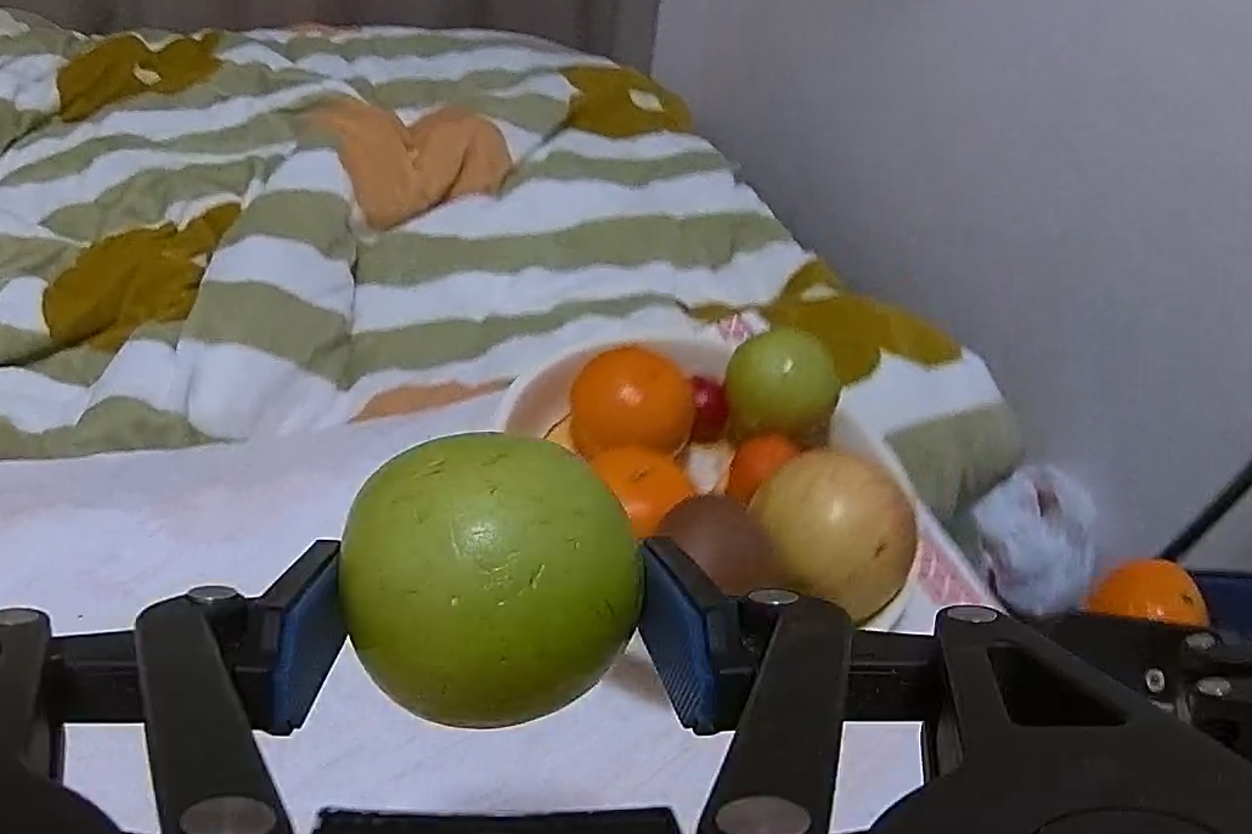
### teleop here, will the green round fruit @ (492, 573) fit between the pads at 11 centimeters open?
yes

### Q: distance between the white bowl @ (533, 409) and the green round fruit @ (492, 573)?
My estimate is 29.3 centimeters.

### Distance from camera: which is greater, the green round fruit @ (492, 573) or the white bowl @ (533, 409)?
The white bowl is deeper.

